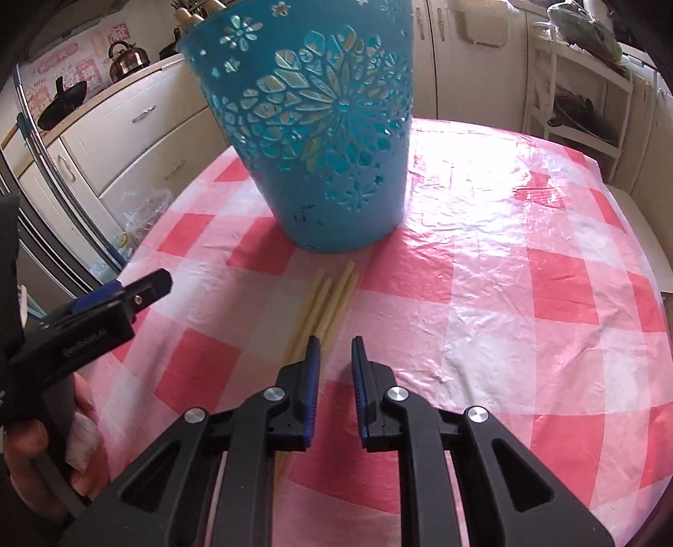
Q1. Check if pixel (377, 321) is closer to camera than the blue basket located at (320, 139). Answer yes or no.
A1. No

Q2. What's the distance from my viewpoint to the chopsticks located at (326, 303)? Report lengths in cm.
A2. 15.4 centimetres

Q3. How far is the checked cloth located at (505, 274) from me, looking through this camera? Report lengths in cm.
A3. 14.0 centimetres

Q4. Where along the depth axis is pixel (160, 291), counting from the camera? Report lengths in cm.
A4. 14.4 centimetres

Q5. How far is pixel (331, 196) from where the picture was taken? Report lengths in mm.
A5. 136 millimetres

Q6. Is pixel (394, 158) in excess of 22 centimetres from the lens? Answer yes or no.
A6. No

